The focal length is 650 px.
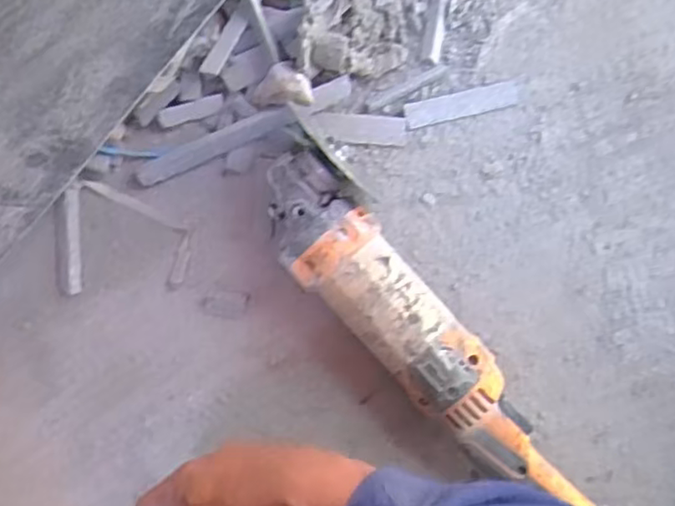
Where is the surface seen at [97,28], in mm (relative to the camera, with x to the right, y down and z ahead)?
(-165, -154, 449)

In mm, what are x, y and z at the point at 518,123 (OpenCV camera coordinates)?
(153, -110, 553)

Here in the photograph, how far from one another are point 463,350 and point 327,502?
7.24 inches

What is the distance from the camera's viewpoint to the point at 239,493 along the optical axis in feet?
1.154

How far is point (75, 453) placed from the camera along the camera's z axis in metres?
0.525

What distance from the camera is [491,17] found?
0.565 m

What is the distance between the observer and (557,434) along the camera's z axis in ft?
1.710

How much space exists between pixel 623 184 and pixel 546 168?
0.214 feet

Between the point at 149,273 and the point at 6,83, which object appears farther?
the point at 149,273

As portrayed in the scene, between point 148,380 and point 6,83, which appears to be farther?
point 148,380

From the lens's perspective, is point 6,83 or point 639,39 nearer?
point 6,83

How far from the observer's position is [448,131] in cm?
55.3

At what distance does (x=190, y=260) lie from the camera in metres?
0.536

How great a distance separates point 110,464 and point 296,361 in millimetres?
169

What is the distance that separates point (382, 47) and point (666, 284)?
12.03 inches

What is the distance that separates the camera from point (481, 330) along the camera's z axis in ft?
1.747

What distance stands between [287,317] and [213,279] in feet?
0.226

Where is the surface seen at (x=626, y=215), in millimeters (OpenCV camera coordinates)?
(240, -32, 544)

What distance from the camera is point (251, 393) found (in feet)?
1.731

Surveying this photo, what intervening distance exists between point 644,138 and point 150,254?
0.424 meters

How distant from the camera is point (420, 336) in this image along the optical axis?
46.7cm
